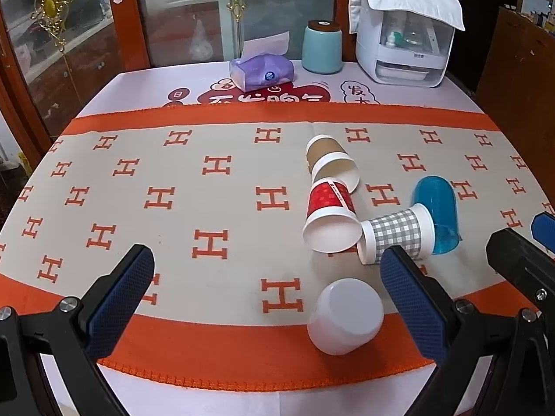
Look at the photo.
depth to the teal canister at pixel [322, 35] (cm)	61.0
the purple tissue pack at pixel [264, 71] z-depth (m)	0.603
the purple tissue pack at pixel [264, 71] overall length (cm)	15.4
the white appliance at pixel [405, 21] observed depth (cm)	54.0
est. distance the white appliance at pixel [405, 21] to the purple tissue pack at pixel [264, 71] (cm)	39.3
